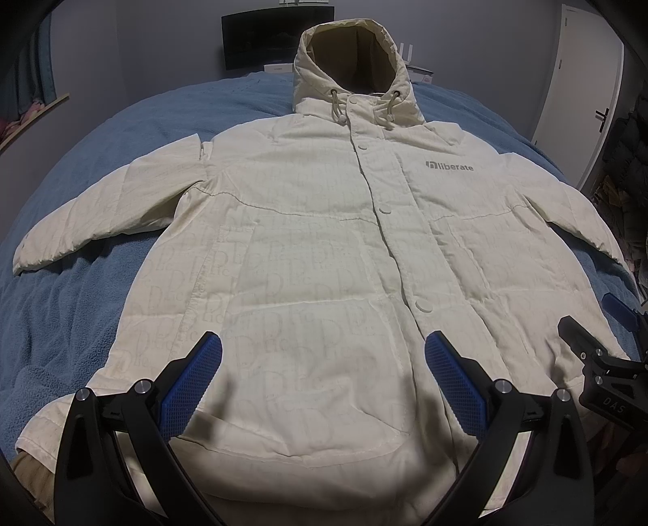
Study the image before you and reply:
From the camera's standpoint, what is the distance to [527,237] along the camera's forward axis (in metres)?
0.232

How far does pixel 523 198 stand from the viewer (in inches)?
11.09

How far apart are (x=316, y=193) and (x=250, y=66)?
5.182 feet

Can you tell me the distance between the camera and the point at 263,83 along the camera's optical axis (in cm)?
63.1

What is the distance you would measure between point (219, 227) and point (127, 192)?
0.186 m

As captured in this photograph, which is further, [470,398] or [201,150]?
[201,150]

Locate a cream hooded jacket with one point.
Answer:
(315, 242)

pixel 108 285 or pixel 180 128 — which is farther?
pixel 180 128

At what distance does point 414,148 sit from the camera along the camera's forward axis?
334 millimetres

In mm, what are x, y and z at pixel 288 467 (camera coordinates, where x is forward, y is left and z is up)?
(103, 19, -110)

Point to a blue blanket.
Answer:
(79, 283)

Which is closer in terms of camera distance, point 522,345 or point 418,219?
point 522,345

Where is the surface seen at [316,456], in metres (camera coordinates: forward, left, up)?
(0.108, 0.004, -0.104)

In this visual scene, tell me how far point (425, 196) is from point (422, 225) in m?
0.049

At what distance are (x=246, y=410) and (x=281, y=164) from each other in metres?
0.284

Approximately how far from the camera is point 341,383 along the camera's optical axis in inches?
5.55

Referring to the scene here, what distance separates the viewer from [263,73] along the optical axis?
2.426 feet

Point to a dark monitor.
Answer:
[260, 36]

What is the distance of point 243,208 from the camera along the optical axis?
0.255 meters

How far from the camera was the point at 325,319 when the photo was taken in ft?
0.562
